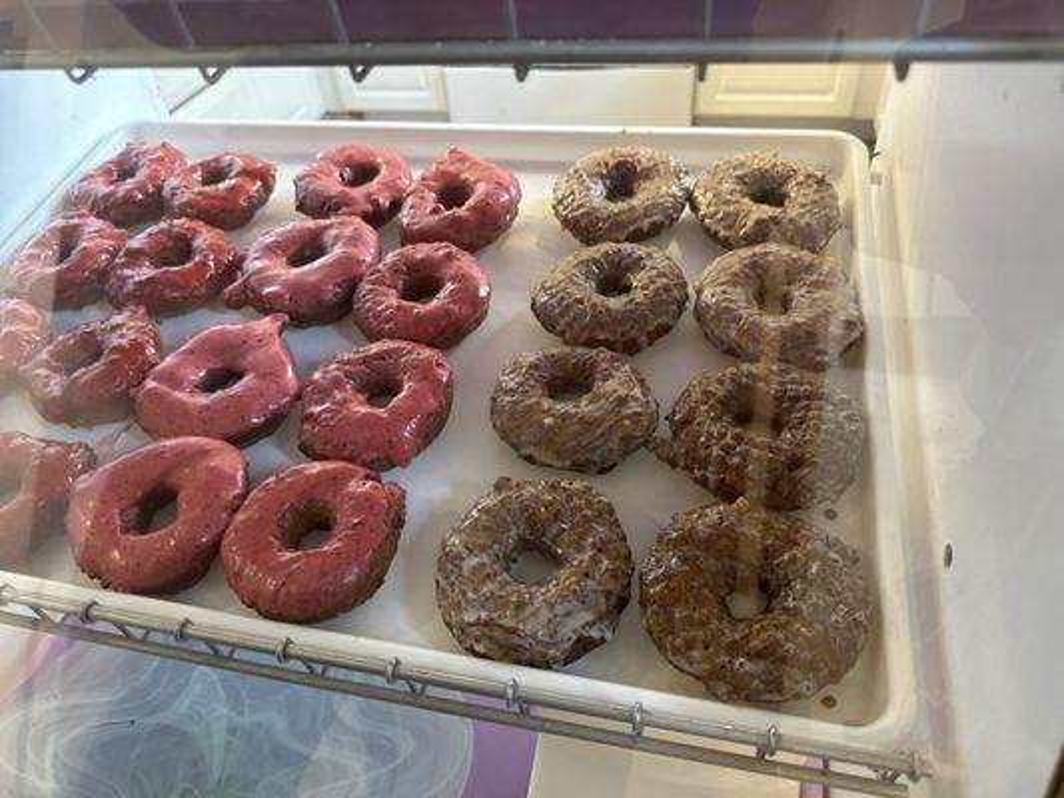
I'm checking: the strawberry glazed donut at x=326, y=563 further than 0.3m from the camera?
Yes
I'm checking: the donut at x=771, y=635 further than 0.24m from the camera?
Yes
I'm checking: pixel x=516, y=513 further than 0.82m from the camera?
No
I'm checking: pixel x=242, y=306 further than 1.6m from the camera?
No
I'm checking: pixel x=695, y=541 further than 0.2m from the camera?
Yes
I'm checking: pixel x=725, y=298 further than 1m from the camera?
No
